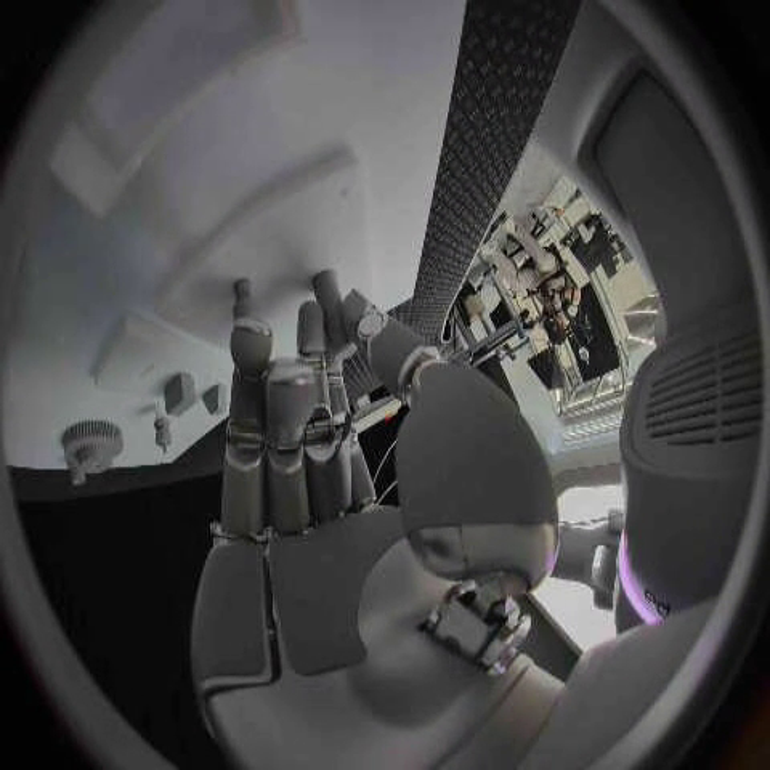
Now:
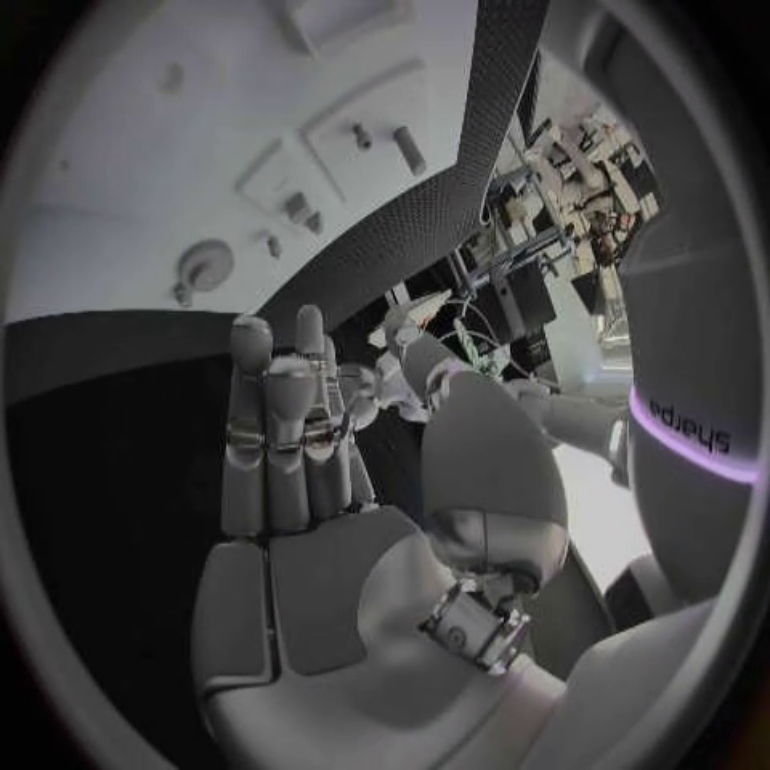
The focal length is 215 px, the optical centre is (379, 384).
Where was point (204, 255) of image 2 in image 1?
[80, 444]
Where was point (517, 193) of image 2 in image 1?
[475, 289]
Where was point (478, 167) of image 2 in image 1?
[440, 292]
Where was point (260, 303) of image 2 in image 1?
[177, 455]
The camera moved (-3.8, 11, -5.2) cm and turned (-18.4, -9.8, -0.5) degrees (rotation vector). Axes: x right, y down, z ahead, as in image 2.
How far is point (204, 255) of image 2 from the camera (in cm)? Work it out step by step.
Match in image 1: (80, 444)
Lens distortion: too large to triangulate
Depth ~ 15.7 cm
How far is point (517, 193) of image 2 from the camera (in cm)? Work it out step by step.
Match in image 1: (475, 289)
Lens distortion: too large to triangulate
Depth ~ 93.3 cm
